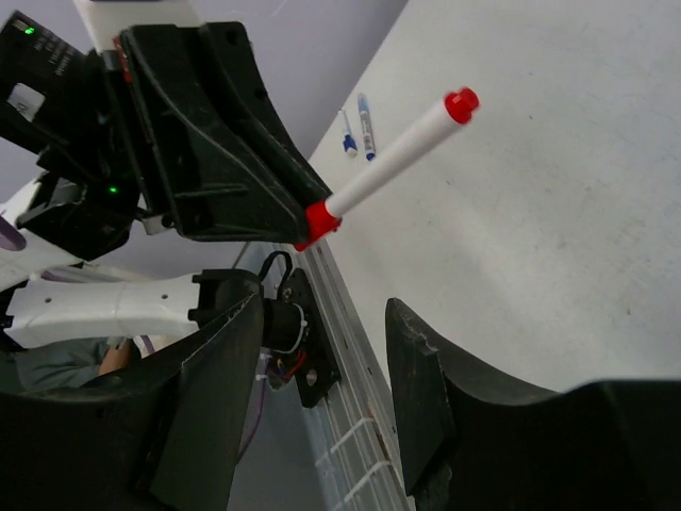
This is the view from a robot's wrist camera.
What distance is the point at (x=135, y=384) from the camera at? 2.9 inches
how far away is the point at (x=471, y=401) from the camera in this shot 2.4 inches
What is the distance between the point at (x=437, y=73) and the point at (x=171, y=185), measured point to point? 15.4 inches
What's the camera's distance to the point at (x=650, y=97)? 11.2 inches
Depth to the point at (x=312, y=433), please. 19.2 inches
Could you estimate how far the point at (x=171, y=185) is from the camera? 8.0 inches
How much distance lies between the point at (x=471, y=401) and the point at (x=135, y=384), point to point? 2.2 inches
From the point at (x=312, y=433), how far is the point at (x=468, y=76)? 17.2 inches
